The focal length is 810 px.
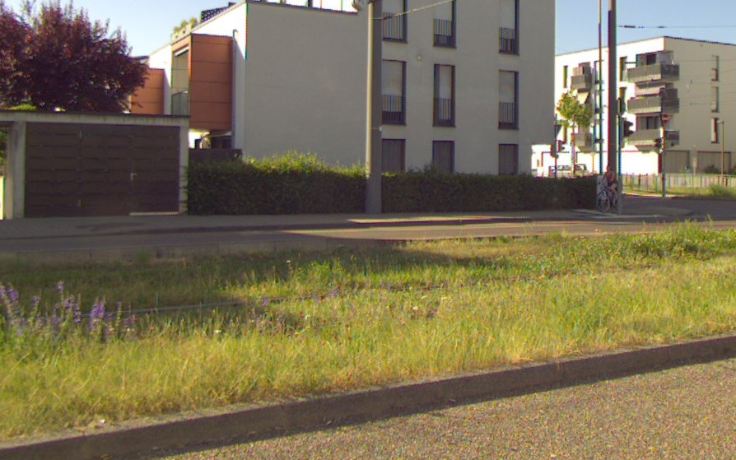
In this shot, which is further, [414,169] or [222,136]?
[222,136]

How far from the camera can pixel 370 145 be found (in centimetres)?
2448

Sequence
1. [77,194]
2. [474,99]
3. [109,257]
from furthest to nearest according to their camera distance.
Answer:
[474,99] → [77,194] → [109,257]

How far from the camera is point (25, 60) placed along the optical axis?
2605 centimetres

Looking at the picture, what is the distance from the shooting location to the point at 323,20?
2788 centimetres

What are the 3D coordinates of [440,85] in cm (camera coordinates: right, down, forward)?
(280, -536, 3082)

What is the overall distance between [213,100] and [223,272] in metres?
18.0

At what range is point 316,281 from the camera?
32.3 feet

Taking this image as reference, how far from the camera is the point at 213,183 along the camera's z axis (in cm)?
2232

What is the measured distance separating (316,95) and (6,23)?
11201 mm

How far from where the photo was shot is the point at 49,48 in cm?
2679

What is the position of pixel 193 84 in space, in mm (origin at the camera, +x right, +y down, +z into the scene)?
(-5851, -4703, 27049)

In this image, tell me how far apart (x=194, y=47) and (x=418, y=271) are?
61.5ft

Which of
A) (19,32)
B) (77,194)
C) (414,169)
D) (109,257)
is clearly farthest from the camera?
(19,32)

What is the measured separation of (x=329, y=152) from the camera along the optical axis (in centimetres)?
2839

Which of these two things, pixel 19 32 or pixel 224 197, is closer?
pixel 224 197

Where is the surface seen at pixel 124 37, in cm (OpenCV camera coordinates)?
(-858, -651, 2827)

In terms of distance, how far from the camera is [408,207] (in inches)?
963

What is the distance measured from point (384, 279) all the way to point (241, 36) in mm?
18105

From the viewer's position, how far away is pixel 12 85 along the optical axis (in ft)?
87.7

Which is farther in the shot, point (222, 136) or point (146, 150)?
point (222, 136)

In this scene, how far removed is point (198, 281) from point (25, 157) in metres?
12.8

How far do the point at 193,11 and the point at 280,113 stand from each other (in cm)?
898
